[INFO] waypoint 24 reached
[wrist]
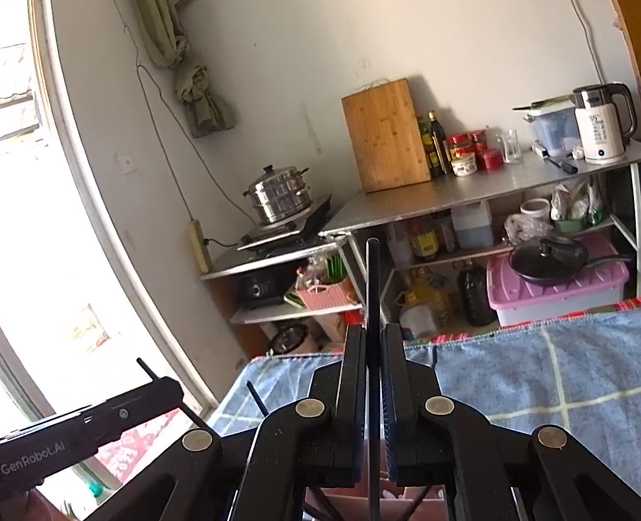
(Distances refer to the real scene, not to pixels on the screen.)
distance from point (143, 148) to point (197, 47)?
0.67 meters.
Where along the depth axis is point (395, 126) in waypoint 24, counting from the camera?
1.39 meters.
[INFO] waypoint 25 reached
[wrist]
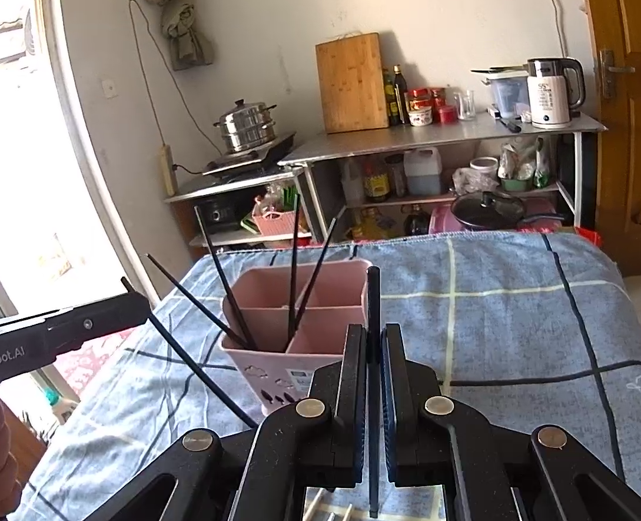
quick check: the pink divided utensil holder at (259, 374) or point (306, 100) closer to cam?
The pink divided utensil holder at (259, 374).
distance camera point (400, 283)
0.53 meters.
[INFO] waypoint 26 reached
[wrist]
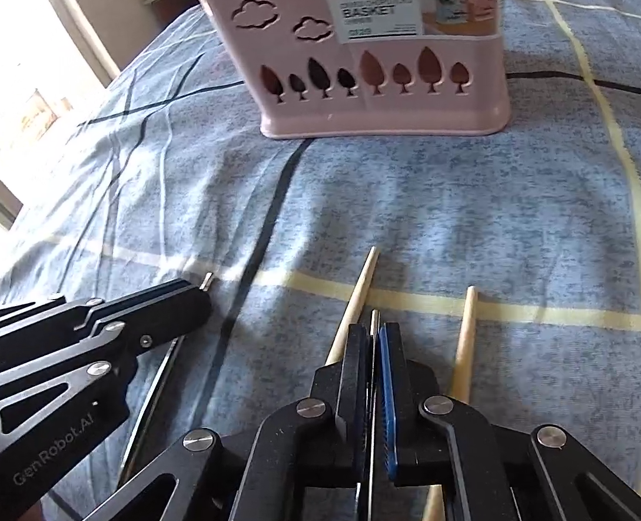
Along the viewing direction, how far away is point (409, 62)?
0.14 meters.
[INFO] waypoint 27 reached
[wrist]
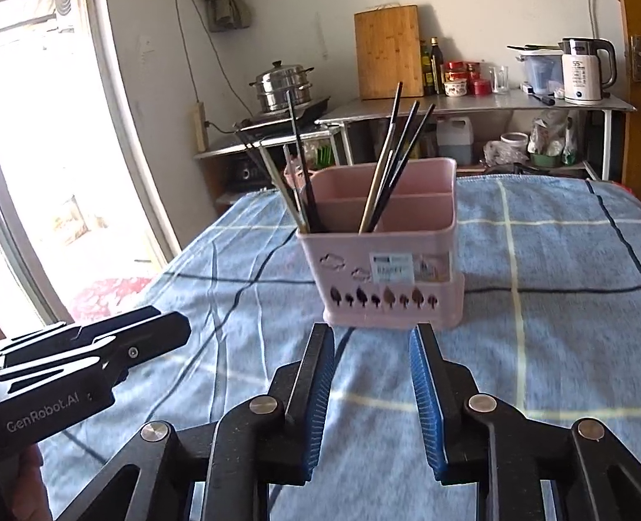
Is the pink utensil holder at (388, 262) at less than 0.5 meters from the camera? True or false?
True.
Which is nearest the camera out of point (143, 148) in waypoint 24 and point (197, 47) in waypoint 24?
Point (143, 148) in waypoint 24.
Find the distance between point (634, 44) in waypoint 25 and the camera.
0.72 meters.
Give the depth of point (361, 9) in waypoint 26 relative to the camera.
0.12 meters.
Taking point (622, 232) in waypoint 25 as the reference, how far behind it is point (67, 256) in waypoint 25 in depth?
2.34 meters.
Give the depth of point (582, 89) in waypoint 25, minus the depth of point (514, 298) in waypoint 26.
0.72 meters.
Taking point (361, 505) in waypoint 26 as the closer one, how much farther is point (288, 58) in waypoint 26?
0.06 meters.
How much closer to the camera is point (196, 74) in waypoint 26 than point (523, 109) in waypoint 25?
0.84 meters.
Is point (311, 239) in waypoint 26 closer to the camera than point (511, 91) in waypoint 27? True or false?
True.
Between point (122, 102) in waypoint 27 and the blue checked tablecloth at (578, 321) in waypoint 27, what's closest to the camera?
The blue checked tablecloth at (578, 321) in waypoint 27.
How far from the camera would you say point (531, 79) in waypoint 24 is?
1.13 meters.
